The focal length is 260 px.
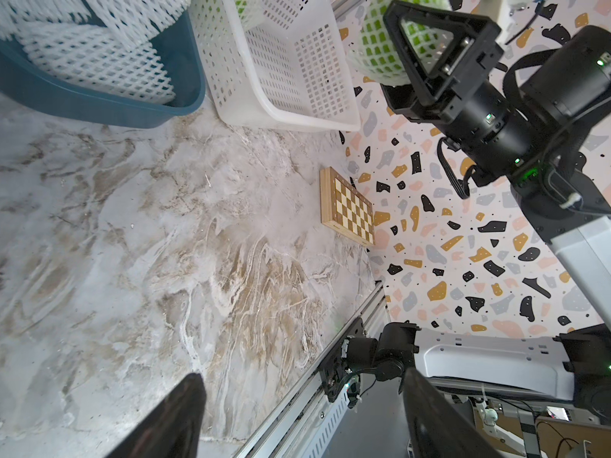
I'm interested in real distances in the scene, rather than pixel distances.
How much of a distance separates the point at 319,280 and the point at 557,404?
14.75 inches

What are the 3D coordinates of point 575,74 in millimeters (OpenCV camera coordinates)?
(231, -123, 225)

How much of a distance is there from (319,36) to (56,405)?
0.647 metres

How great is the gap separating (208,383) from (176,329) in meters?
0.070

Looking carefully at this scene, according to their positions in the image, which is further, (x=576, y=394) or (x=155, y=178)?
(x=576, y=394)

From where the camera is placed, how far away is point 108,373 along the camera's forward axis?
0.211 m

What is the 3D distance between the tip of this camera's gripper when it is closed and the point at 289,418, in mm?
344

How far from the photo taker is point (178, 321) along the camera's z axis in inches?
10.50

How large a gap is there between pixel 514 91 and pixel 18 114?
0.435m

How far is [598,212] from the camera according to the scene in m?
0.251

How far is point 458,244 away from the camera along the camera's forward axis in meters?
0.676

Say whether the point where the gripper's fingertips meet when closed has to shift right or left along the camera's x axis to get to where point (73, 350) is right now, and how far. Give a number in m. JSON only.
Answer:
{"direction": "left", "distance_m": 0.181}

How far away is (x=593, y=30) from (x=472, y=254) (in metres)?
0.529

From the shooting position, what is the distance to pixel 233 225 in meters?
0.352

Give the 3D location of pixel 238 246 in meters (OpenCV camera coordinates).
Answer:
(-0.092, 0.023, 0.353)

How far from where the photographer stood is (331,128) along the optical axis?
43.3 centimetres

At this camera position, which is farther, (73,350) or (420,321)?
(420,321)

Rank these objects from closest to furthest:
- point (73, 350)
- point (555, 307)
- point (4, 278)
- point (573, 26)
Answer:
point (4, 278) → point (73, 350) → point (573, 26) → point (555, 307)

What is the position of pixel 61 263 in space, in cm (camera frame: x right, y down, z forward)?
(-19.3, 2.6, 20.2)

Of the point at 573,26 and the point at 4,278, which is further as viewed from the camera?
the point at 573,26

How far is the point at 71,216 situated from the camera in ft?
0.700

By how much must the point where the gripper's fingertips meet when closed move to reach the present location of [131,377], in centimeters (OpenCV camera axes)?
(-15.4, 7.0, 13.0)

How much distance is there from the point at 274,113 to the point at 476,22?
195mm

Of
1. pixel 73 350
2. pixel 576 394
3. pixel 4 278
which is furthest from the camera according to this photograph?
pixel 576 394

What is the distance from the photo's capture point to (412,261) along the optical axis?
0.738 metres

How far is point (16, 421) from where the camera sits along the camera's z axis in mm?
167

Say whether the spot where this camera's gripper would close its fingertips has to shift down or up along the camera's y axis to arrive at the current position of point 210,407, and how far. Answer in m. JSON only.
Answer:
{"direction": "down", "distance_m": 0.130}
